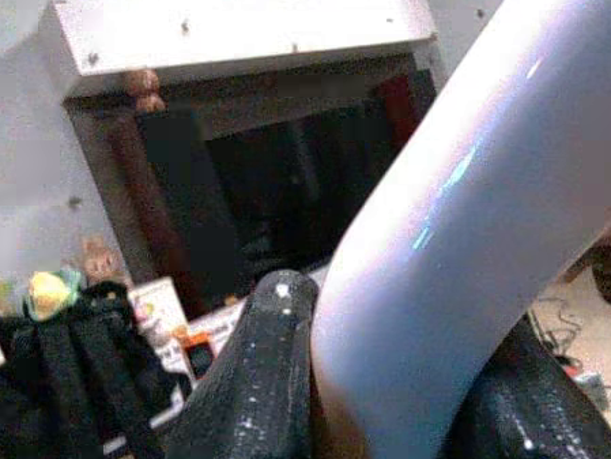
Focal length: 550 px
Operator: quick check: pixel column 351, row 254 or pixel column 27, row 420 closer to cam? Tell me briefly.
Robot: Pixel column 351, row 254 is closer.
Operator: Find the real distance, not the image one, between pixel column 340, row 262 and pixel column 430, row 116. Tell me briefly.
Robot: About 2.1 cm apart.
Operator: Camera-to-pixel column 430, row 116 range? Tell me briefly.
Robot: I'd say 6.7 cm.
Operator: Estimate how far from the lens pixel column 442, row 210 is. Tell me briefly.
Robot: 6.0 cm or so.
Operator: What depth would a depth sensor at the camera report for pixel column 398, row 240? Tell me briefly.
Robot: 6.2 cm.
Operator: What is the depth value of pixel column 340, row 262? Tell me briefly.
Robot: Looks like 6.9 cm.
